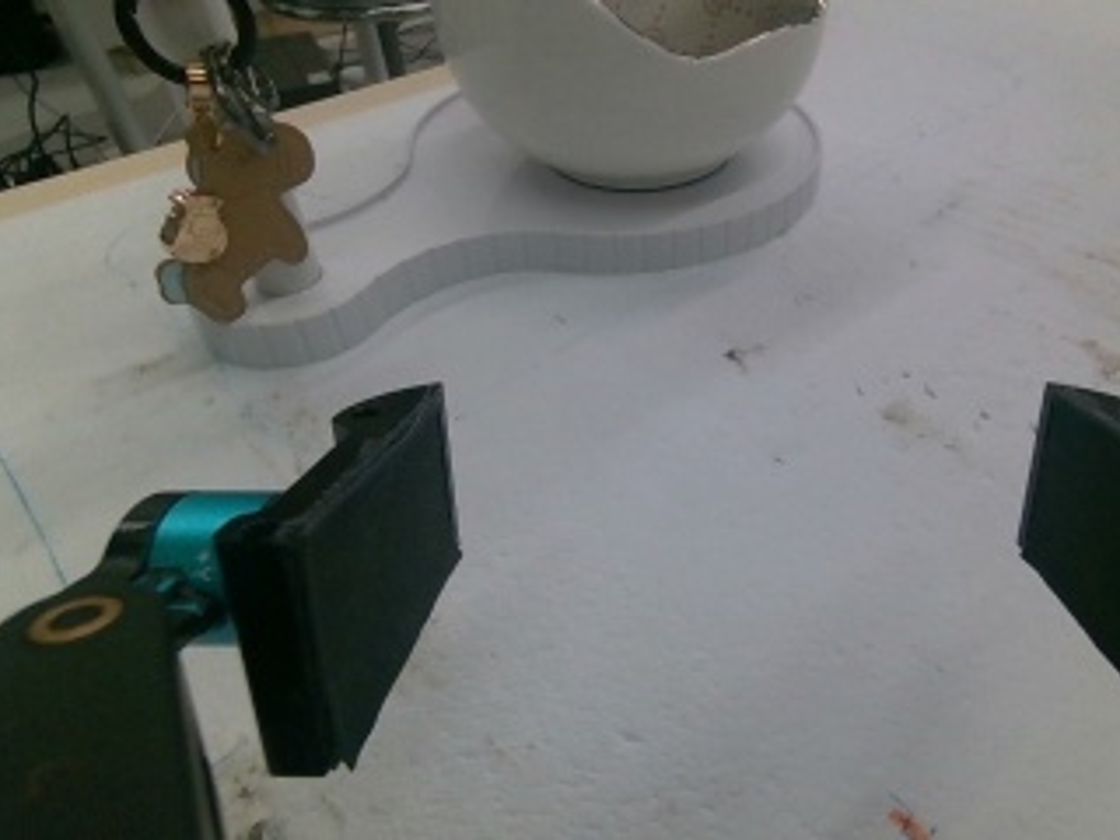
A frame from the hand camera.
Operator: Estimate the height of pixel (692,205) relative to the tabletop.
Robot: About 1.5cm.
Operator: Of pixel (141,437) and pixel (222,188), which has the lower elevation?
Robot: Pixel (141,437).
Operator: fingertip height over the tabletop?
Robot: About 6.5cm.
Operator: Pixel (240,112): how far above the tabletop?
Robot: About 7.3cm.
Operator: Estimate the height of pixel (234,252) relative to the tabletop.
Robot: About 3.6cm.
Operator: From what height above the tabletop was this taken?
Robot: About 14.8cm.
